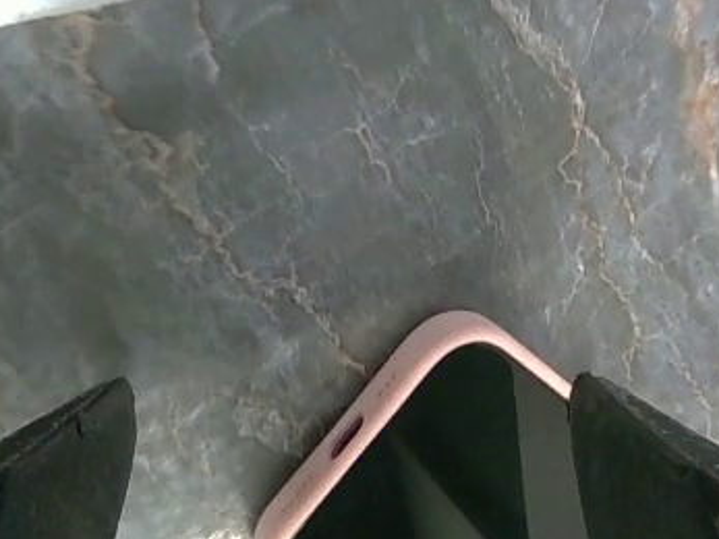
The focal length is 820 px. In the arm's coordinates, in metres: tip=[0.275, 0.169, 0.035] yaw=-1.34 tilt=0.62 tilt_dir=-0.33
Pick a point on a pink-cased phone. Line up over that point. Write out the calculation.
Pink-cased phone: at (456, 328)
Spot straight below the gripper: (313, 352)
Error right in the image ≈ 0.028 m
Error up in the image ≈ 0.006 m
Image right, in the arm's axes = (cos(yaw), sin(yaw)) = (cos(-1.34), sin(-1.34)) = (0.229, -0.973)
Image up, in the arm's axes = (-sin(yaw), cos(yaw)) = (0.973, 0.229)
Move = error right * image right + error up * image up = 0.028 * (0.229, -0.973) + 0.006 * (0.973, 0.229) = (0.012, -0.026) m
New position = tip + move = (0.275, 0.169) + (0.012, -0.026) = (0.287, 0.143) m
Length of the move = sqrt(0.012^2 + (-0.026)^2) = 0.029 m
Already lined up (within 0.02 m)? 0.029 >= 0.02, so no
